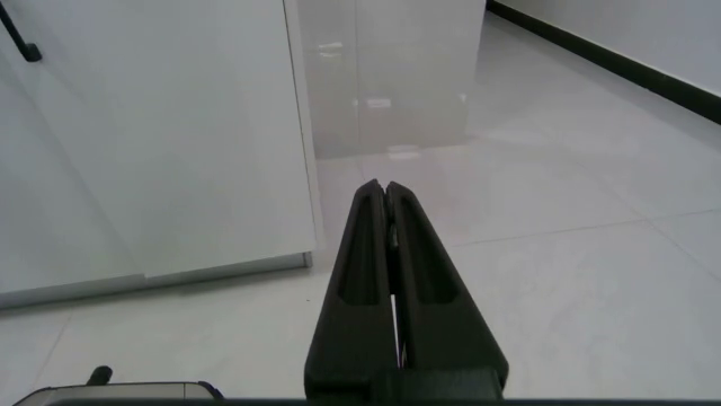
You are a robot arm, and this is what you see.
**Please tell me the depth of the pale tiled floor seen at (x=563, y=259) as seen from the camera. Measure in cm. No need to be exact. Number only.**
92

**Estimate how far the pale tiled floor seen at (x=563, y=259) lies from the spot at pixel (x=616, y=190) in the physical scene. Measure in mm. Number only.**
422

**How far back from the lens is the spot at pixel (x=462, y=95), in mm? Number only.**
1315

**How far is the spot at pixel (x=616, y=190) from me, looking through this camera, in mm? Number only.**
1150

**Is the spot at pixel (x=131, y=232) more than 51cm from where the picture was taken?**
yes

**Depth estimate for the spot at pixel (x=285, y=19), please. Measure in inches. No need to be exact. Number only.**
21

